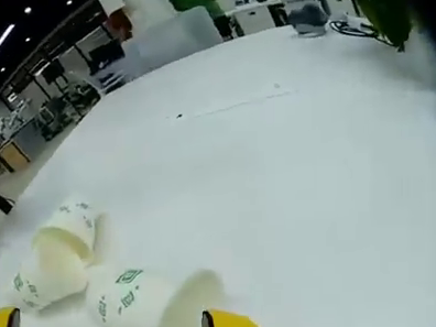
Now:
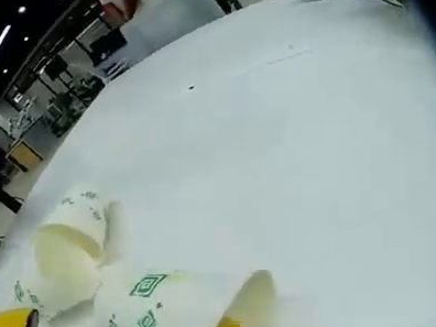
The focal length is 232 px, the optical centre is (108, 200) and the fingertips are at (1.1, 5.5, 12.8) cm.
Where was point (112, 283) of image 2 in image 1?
[99, 277]
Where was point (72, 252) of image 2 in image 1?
[65, 253]
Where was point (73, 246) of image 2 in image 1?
[66, 247]
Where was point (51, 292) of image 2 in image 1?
[46, 284]
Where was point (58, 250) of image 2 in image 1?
[55, 250]
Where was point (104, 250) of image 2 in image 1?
[92, 253]
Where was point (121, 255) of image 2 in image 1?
[107, 259]
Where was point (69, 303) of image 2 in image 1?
[60, 295]
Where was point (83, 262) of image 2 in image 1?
[73, 262]
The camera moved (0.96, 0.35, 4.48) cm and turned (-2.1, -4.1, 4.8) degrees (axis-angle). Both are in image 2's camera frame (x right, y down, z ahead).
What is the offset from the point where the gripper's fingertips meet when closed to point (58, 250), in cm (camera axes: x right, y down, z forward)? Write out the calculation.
Same point in image 1: (55, 250)
Lens distortion: small
Without the rotation = (55, 250) rotated by (2.1, 4.1, -4.8) degrees = (76, 244)
Shift in x = 76 - 58 = 18 px
Pixels from centre = 76 - 108 = -32 px
Depth = (focal length * move right - pixels from centre * move ahead) / shift = (232 * 0.96 - (-32) * 4.48) / 18 = (222.72 - (-143.36)) / 18 = 366.08 / 18 = 20.3 cm
Right of the camera ~ -4.5 cm
Down from the camera ~ 4.6 cm
Offset = (right, down, depth) - fingertips = (-4.5, 4.6, 20.3) - (1.1, 5.5, 12.8) = (-5.6, -0.9, 7.5) cm
Between the fingers? no
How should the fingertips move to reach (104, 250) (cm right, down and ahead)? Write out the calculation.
Same point in image 1: (92, 253)
Lens distortion: small
Without the rotation = (92, 253) rotated by (2.1, 4.1, -4.8) degrees = (113, 244)
Shift in x = 113 - 104 = 9 px, too small to triangulate
Depth by eye ~ 22.3 cm
Right of the camera = (x - centre x) * depth / focal length = (104 - 108) * 22.3 / 232 = -0.4 cm
Down from the camera = (y - centre y) * depth / focal length = (250 - 200) * 22.3 / 232 = 4.8 cm
Offset = (right, down, depth) - fingertips = (-0.4, 4.8, 22.3) - (1.1, 5.5, 12.8) = (-1.5, -0.7, 9.5) cm
Between the fingers? no
